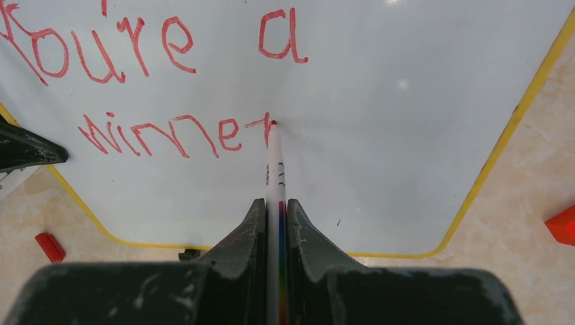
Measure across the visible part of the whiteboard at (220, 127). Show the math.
True size ≈ 33.3 cm
Endpoints: (25, 127), (504, 127)
Apparent size = 504 - 25 = 479 px
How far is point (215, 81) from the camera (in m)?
0.18
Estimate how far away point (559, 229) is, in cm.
30.0
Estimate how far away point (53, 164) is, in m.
0.24
